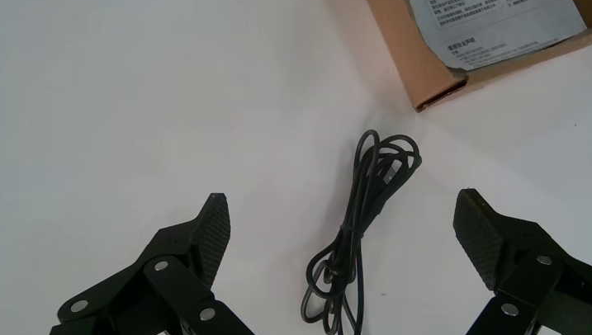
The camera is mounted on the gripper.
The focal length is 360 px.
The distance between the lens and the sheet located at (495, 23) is 26.0 centimeters.
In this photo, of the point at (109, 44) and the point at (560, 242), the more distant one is the point at (560, 242).
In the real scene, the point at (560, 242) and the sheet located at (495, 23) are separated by 16.8 centimeters, point to point.
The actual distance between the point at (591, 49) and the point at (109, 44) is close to 35.7 centimeters.
